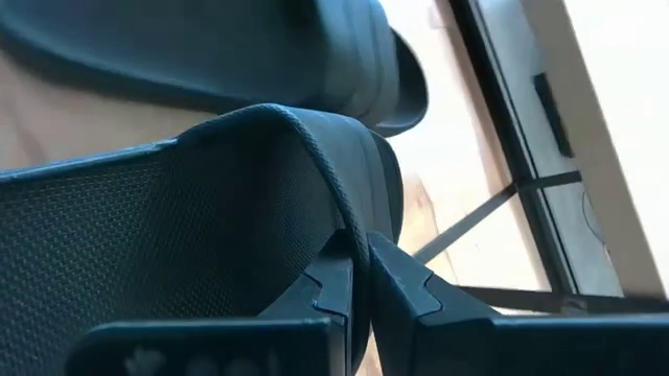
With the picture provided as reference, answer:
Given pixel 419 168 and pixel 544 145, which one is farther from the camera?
pixel 544 145

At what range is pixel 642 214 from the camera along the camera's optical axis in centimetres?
10.7

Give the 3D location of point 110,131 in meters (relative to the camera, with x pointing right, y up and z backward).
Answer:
(-0.105, 0.026, -0.159)

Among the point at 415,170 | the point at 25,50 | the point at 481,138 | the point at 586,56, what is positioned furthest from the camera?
the point at 481,138

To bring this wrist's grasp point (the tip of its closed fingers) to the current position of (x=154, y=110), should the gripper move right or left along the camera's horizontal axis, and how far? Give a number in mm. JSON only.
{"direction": "left", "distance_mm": 101}

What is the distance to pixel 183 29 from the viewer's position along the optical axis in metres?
0.177

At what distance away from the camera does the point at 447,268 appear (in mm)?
271

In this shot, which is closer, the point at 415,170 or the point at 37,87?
the point at 37,87

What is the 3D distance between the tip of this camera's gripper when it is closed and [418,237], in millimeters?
160

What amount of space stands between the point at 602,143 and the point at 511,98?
0.263 m

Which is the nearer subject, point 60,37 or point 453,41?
point 60,37

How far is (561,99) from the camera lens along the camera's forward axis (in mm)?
114

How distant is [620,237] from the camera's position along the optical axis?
11.3 centimetres

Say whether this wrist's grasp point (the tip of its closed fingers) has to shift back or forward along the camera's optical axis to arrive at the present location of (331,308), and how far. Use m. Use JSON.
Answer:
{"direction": "back", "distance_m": 0.050}

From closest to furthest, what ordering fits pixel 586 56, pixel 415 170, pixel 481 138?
pixel 586 56, pixel 415 170, pixel 481 138

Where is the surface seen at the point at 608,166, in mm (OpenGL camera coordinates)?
(90, 6, -110)

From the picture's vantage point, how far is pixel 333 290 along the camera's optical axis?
66mm

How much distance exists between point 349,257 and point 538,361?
0.051 metres

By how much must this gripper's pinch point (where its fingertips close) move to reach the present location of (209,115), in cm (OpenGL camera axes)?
(-7.8, 5.8, -7.7)

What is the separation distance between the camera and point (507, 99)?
0.341m

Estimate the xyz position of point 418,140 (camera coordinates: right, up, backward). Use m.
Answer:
(0.071, 0.038, -0.278)

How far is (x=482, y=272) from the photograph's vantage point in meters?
0.295

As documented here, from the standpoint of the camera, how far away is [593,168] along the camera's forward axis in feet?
0.370

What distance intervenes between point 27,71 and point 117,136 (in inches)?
1.66

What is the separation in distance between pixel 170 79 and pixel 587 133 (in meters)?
0.179
